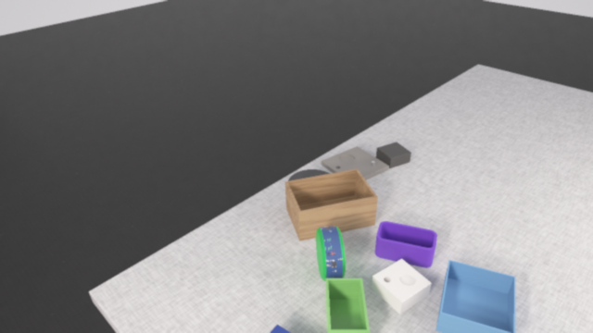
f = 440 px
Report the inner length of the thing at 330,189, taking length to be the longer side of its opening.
13.7 centimeters

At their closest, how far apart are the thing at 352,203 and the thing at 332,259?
4.0 centimeters

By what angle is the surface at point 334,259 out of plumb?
32°

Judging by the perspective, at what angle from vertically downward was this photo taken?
56°

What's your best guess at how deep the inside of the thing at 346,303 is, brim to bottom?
4.3 centimeters

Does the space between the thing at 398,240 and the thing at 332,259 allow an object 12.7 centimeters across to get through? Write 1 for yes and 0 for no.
0

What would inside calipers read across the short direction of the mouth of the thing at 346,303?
4.7 centimeters

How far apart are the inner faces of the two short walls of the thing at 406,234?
8.8 centimeters

